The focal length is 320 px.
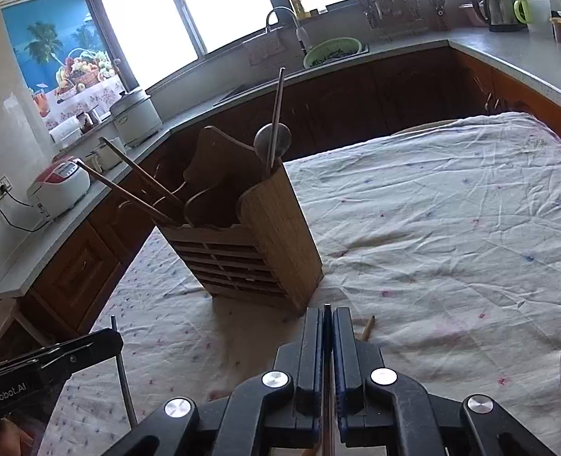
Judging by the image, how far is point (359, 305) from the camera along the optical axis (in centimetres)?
28.7

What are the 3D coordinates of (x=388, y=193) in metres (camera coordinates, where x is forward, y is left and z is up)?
(0.407, -0.144, 0.047)

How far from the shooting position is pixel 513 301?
0.209 metres

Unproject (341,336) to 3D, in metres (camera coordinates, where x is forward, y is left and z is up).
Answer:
(0.099, -0.019, -0.036)

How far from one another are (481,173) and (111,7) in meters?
2.807

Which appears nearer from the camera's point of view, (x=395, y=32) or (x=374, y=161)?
(x=374, y=161)

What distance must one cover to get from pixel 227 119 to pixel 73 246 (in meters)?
0.917

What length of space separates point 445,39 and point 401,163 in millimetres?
983

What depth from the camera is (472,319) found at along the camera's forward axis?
21.8 cm

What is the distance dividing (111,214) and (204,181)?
1051 mm

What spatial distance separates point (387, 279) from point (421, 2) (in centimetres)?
161.6

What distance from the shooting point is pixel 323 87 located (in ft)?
4.190

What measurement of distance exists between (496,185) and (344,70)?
107.7 cm

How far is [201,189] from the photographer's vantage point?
0.350 metres

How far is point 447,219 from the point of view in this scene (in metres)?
0.321

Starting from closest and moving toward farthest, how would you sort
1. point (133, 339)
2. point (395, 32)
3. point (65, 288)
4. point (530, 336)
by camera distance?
point (530, 336) → point (133, 339) → point (65, 288) → point (395, 32)

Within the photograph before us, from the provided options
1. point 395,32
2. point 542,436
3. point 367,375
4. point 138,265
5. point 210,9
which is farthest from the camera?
point 210,9

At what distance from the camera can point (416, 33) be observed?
1.282m

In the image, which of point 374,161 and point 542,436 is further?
point 374,161

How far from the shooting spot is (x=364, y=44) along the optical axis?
4.750 feet

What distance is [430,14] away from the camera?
1212 millimetres

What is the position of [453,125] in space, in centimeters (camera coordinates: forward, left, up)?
(47.4, -29.9, 18.5)
